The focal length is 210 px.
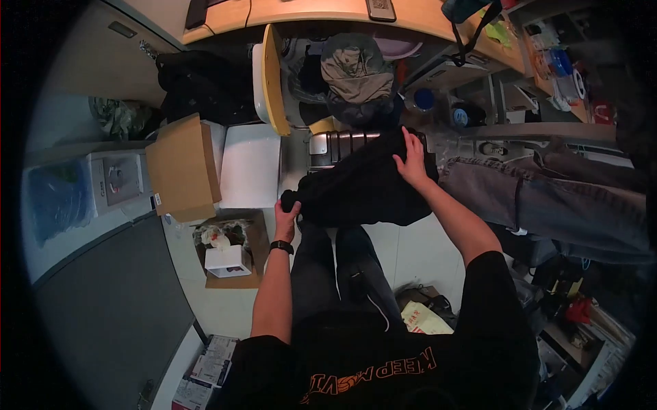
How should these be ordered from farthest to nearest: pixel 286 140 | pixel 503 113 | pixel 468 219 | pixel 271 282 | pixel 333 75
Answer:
pixel 286 140, pixel 503 113, pixel 333 75, pixel 271 282, pixel 468 219

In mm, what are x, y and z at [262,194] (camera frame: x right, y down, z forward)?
(-368, -38, 906)

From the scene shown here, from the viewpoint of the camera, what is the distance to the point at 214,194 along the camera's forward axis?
0.714 m

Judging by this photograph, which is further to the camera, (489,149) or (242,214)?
(489,149)

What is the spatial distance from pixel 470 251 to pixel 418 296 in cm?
127.4

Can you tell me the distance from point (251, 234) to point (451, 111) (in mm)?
1380

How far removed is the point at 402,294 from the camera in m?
1.477

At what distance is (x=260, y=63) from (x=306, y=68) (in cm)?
28.0

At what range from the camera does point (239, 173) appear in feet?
2.946

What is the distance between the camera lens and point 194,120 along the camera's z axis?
62.3 centimetres

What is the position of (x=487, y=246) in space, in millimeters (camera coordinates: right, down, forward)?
(262, 78, 312)

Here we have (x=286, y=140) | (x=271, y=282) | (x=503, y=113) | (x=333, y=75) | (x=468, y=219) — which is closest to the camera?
(x=468, y=219)

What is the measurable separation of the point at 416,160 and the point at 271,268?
469 millimetres

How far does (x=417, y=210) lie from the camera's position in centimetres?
70.7

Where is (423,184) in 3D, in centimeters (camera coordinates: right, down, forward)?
(19.7, -4.6, 49.2)

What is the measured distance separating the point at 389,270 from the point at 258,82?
141.9 cm

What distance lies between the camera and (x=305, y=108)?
785mm

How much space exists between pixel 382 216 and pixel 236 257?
77.5 centimetres

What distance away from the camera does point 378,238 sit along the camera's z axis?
1.442m

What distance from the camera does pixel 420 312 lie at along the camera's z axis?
48.13 inches

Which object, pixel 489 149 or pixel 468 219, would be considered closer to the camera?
pixel 468 219

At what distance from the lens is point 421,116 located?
108.4cm

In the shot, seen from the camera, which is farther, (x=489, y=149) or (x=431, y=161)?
(x=489, y=149)
